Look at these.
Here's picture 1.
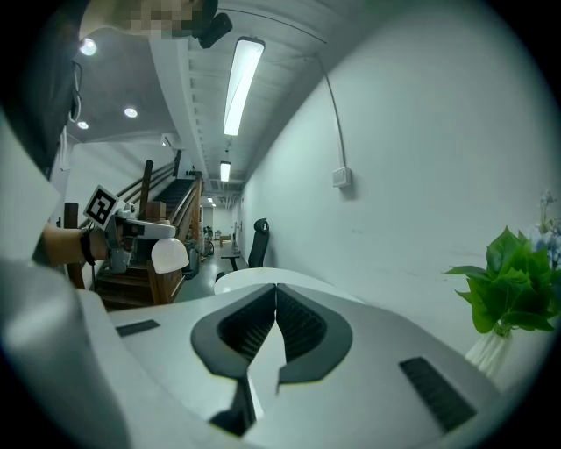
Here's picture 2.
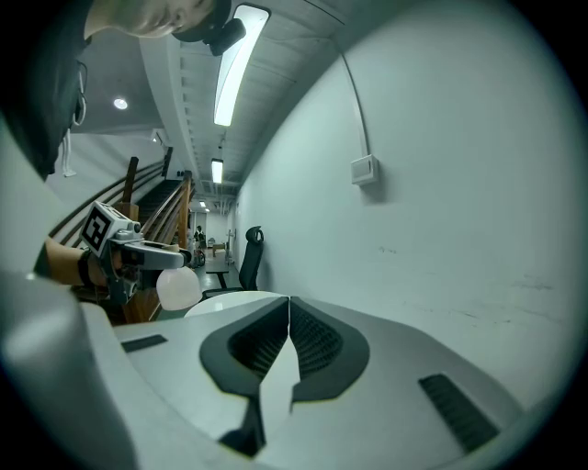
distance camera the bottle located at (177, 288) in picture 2 0.6ft.
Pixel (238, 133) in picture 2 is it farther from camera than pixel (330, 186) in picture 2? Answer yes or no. Yes.
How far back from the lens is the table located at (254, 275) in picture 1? 2.8ft.
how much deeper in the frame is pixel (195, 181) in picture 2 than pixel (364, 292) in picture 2 8.9ft.
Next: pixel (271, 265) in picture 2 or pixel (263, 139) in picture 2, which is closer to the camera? Pixel (271, 265) in picture 2.
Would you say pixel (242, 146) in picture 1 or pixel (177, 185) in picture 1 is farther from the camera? Pixel (177, 185) in picture 1.
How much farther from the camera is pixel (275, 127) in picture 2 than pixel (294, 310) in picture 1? 4.0ft.
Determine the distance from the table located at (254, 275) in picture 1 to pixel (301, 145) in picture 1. 3.5ft.
